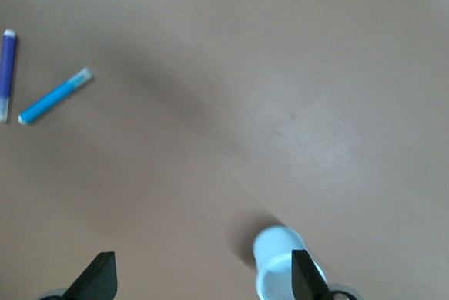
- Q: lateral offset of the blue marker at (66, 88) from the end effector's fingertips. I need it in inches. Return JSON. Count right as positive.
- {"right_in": -8.6}
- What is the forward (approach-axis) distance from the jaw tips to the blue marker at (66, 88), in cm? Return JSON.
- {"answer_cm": 29.3}
